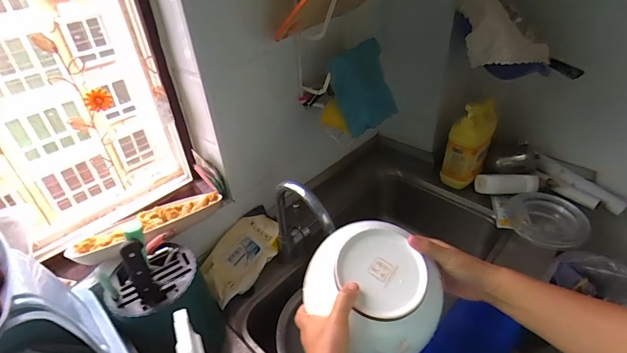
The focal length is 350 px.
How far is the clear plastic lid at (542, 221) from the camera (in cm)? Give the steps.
Edges: (505, 210), (590, 231)
Actual size ≈ 22.8 cm
Size in the image = sqrt((590 - 505)^2 + (231 - 210)^2) = 88 px
Depth = focal length * actual size / size in the image = 350 * 22.8 / 88 = 90.7 cm
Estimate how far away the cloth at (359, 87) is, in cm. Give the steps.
Edges: (350, 48), (372, 128)
Actual size ≈ 19.6 cm
Size in the image = sqrt((372 - 350)^2 + (128 - 48)^2) = 83 px
Depth = focal length * actual size / size in the image = 350 * 19.6 / 83 = 82.7 cm
